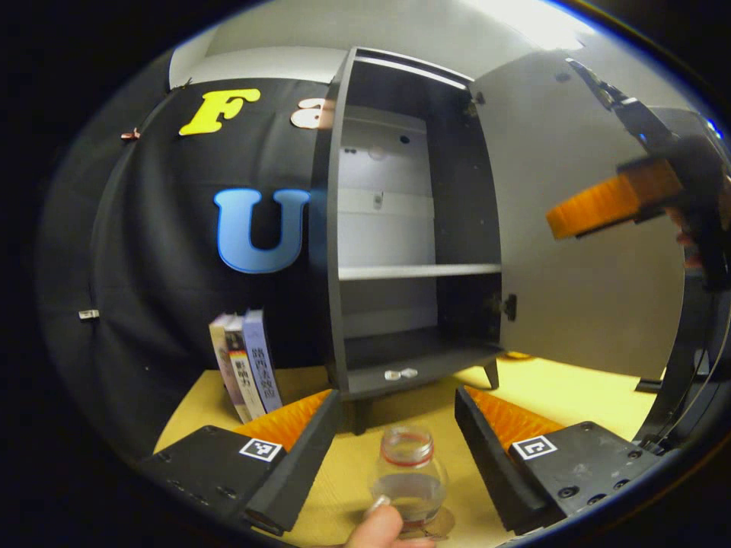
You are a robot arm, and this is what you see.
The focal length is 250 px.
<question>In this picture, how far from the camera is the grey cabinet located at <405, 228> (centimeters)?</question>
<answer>68.7 cm</answer>
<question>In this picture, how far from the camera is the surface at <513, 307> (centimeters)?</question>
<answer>42.8 cm</answer>
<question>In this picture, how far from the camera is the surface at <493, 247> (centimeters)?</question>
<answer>48.4 cm</answer>
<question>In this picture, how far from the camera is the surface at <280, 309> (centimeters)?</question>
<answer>72.0 cm</answer>
